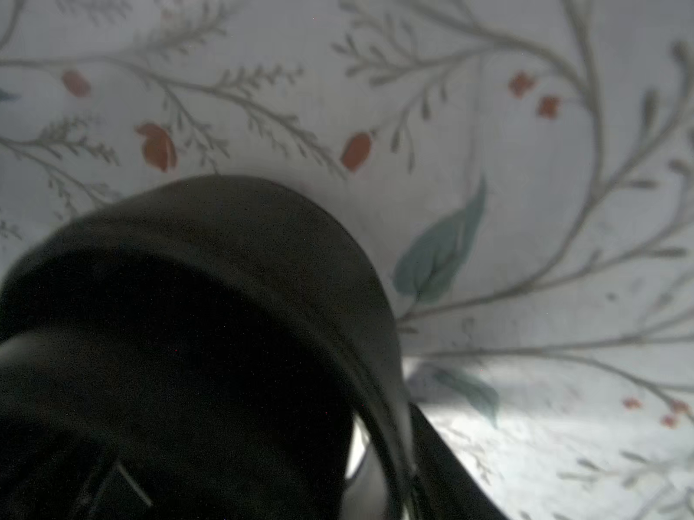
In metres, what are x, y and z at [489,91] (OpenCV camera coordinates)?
(0.028, -0.031, 0.058)

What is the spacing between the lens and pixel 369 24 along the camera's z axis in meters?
0.056

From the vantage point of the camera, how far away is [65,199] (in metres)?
0.086

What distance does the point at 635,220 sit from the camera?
0.212 ft

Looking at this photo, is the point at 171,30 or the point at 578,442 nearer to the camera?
the point at 171,30

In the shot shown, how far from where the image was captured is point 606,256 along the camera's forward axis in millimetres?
69

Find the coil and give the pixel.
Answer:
(204, 271)

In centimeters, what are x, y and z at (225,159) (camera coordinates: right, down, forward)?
(-3.1, -2.4, 7.2)

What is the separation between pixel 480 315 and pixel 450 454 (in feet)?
0.108

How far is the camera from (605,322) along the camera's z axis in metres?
0.075

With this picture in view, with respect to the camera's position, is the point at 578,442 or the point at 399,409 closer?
the point at 399,409

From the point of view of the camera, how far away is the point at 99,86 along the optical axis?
0.069m

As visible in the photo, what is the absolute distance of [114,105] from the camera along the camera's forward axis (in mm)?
71

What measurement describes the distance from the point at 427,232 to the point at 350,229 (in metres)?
0.019

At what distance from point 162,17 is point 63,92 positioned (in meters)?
0.037

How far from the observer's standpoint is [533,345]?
8.1 cm
